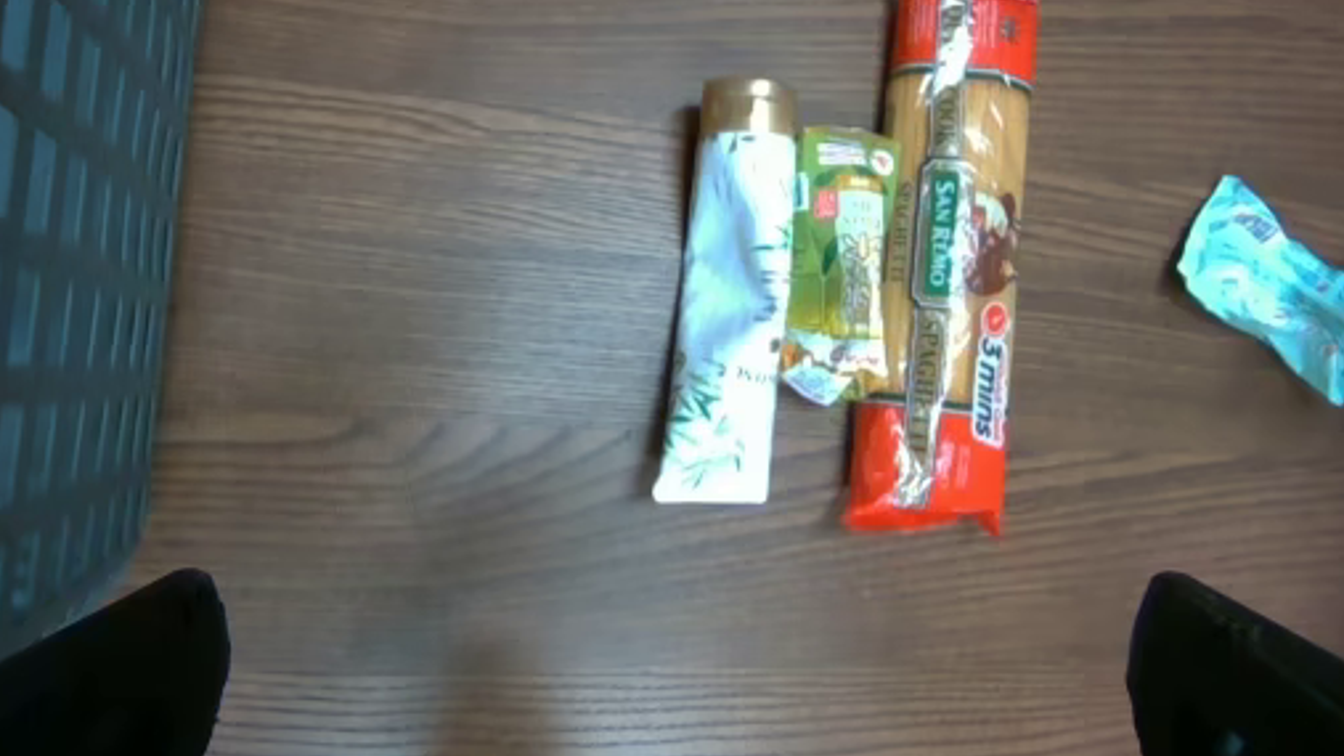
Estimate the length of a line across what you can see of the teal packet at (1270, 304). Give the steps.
True span ≈ 6.2 cm
Endpoints: (1247, 332), (1312, 255)
Apparent span = √((1312 − 1247)² + (332 − 255)²) = 101 px
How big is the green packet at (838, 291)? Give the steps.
True span ≈ 14.0 cm
Endpoints: (831, 405), (848, 129)
Apparent span = √((848 − 831)² + (405 − 129)²) = 277 px
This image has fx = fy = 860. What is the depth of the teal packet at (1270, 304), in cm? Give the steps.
Distance = focal length × true span ÷ apparent span = 860 × 6.2 ÷ 101 = 52.8 cm
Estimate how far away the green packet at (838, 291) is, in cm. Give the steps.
Distance = focal length × true span ÷ apparent span = 860 × 14.0 ÷ 277 = 43.5 cm
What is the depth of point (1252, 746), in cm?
7.0
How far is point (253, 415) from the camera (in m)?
0.41
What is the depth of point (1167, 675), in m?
0.08
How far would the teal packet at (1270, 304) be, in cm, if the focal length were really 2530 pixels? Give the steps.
Distance = focal length × true span ÷ apparent span = 2530 × 6.2 ÷ 101 = 155.3 cm
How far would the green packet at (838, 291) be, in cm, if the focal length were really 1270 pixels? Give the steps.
Distance = focal length × true span ÷ apparent span = 1270 × 14.0 ÷ 277 = 64.2 cm
